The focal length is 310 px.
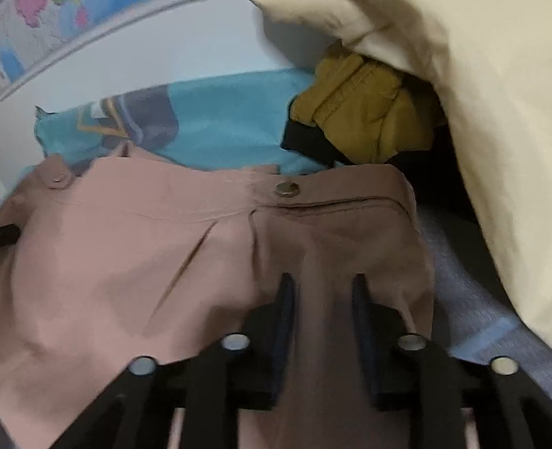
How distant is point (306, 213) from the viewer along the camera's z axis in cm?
16.2

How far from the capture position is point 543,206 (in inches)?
3.54

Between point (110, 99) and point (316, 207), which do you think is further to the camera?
point (110, 99)

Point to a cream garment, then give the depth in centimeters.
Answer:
(545,109), 9.0 centimeters

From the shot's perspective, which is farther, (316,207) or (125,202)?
(125,202)

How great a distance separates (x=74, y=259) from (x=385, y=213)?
0.219 metres

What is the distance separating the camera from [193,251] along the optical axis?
6.72 inches

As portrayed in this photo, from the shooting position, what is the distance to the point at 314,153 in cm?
22.3

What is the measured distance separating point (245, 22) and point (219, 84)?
0.080 metres

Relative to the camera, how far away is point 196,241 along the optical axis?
17.4 centimetres

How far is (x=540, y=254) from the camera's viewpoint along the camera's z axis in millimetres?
91

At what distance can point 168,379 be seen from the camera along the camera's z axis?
0.072 m

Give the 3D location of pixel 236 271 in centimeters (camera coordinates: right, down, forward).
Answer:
(-2.0, 2.3, 15.2)

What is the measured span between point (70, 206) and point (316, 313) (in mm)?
227

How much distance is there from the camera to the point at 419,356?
0.067m

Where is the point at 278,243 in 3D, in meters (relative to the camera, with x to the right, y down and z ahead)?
(0.001, 0.009, 0.154)

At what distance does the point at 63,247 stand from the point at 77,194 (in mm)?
47

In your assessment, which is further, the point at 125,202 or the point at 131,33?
the point at 131,33
